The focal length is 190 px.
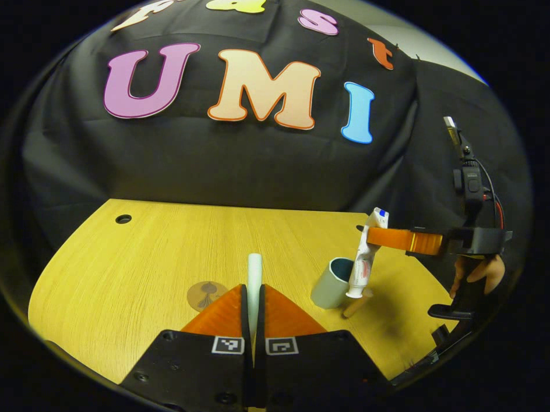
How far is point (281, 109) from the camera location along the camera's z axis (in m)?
0.514

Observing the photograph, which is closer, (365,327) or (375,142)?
(365,327)

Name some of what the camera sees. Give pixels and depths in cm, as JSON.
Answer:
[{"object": "white toothpaste tube", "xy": [364, 264], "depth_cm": 24.1}, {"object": "round brown coaster", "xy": [202, 295], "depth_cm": 27.5}, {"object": "pale blue cup", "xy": [330, 283], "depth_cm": 27.8}, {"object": "pale toothbrush", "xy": [254, 274], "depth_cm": 13.7}, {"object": "yellow wooden desktop", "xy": [162, 252], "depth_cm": 35.1}]

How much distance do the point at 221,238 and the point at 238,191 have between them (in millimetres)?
226

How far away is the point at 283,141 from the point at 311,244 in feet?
1.240

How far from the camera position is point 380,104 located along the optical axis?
61.0 cm

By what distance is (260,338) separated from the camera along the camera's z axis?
0.224ft

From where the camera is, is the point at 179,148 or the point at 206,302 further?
the point at 179,148

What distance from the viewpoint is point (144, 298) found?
22.8 centimetres

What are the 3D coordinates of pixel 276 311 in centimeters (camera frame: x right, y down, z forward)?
(0.3, 7.4, 9.8)

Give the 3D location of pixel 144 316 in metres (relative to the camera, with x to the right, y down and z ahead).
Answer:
(-0.205, 0.205, 0.195)

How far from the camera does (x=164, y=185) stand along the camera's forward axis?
0.521 metres

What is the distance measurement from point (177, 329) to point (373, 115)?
97.5cm

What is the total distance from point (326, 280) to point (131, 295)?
1.142 ft

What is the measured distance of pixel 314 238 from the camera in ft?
1.840

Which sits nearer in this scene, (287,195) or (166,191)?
(166,191)

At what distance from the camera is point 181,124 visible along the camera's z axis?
1.431ft

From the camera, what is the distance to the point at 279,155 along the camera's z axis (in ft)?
1.974
